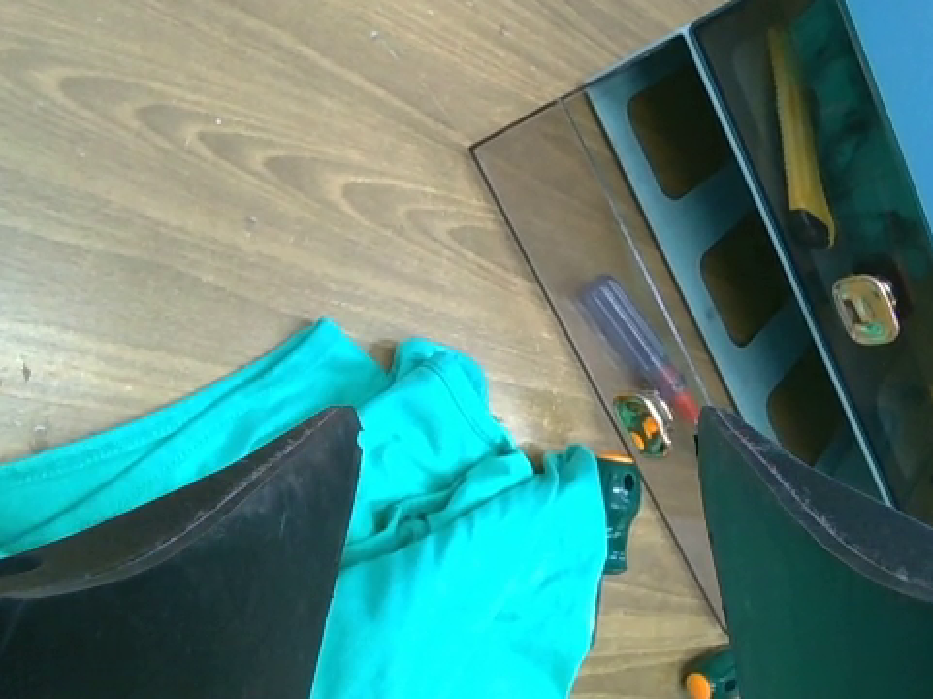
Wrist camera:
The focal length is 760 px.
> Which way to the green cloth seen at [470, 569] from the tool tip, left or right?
left
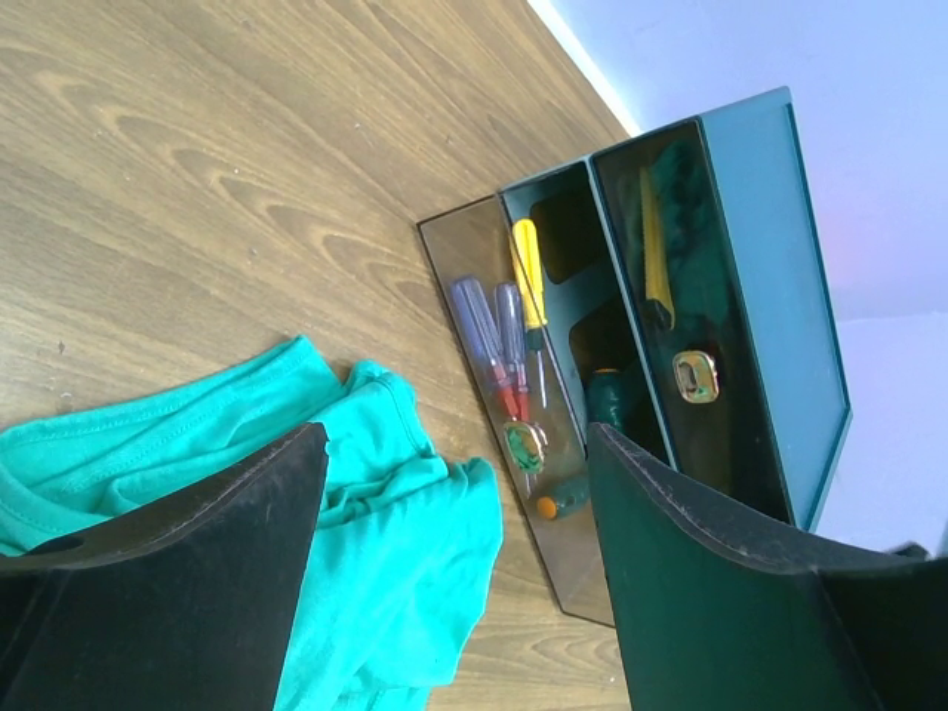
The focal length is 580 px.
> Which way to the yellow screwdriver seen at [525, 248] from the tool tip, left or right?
right
